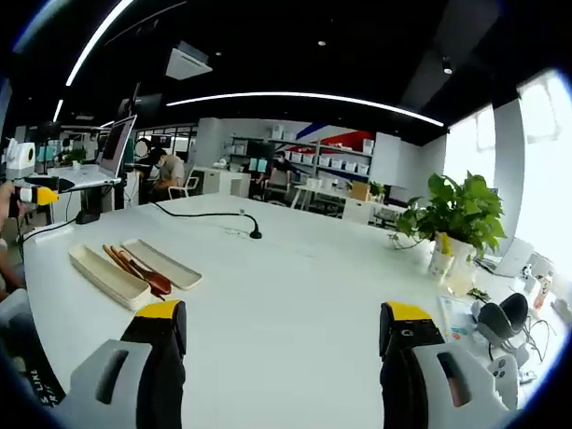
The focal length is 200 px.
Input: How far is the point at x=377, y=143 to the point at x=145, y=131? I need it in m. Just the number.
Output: 6.41
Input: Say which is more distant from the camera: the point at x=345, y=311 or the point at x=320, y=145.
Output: point at x=320, y=145
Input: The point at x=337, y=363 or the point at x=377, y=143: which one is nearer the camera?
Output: point at x=337, y=363
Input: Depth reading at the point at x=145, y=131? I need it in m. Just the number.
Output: 4.33
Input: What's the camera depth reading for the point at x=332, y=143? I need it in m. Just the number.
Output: 4.60
